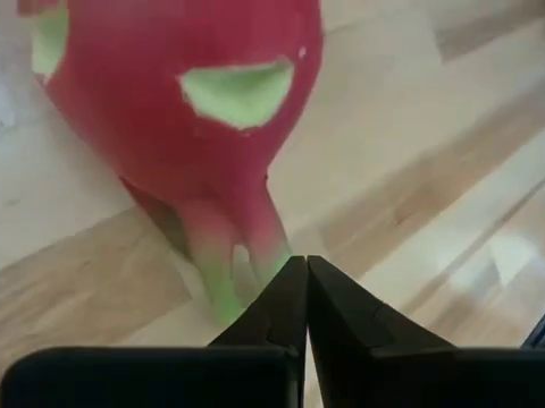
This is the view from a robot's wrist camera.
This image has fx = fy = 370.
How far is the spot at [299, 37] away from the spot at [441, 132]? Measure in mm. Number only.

192

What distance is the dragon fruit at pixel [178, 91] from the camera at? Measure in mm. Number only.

85

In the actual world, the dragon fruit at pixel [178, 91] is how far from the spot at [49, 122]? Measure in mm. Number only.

81

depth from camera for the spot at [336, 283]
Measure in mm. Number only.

84

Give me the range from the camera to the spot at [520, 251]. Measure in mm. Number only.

296

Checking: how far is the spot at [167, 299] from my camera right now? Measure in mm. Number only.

156

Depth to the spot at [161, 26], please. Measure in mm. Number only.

80

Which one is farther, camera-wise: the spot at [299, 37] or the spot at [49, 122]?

spot at [49, 122]

